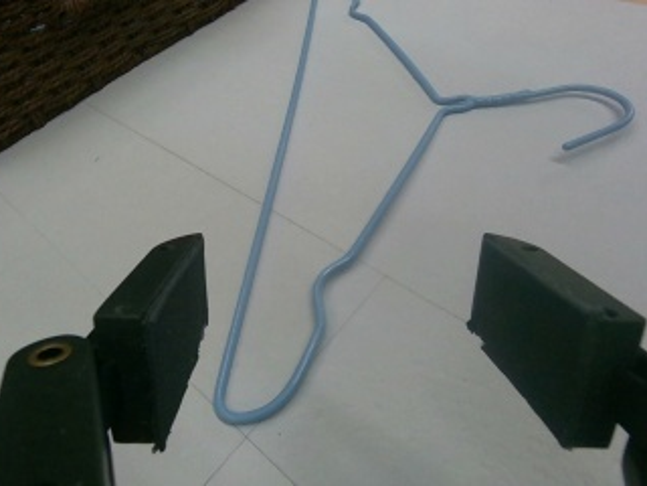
Q1. how far away is point (431, 349) from the camera in this shot
Roughly is fine.
A1. About 7 in.

Q2. Please give distance of point (498, 280) from point (453, 310). Roughly is fine.
A2. About 4 in.

Q3. Which is closer: point (498, 280), point (453, 310)?
A3. Point (498, 280).

